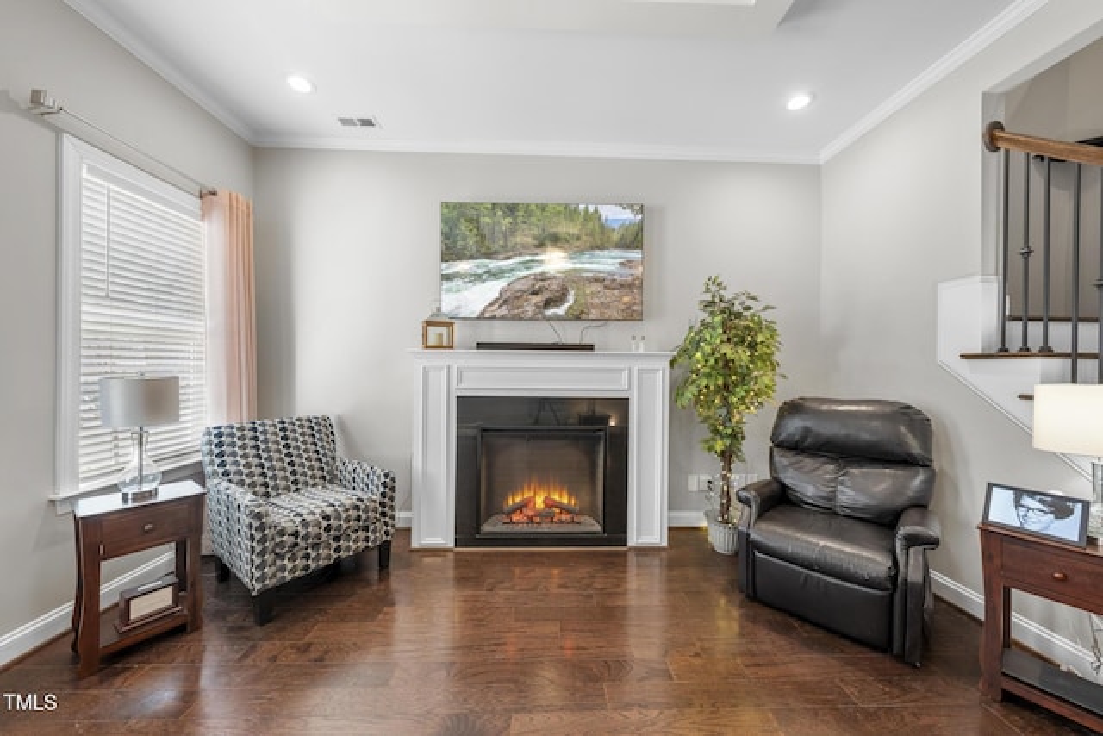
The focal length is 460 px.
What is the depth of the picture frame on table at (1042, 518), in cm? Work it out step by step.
Opposite edges: (984, 501), (1088, 525)
Real span ≈ 38.5 cm
Span in the image = sqrt((1088 - 984)^2 + (525 - 501)^2) = 107 px
Distance from the camera = focal length * real span / span in the image = 460 * 38.5 / 107 = 165.5 cm
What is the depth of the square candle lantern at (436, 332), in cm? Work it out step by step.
Opposite edges: (421, 334), (454, 334)
Real span ≈ 23.3 cm
Span in the image = 454 - 421 = 33 px
Distance from the camera = focal length * real span / span in the image = 460 * 23.3 / 33 = 324.8 cm
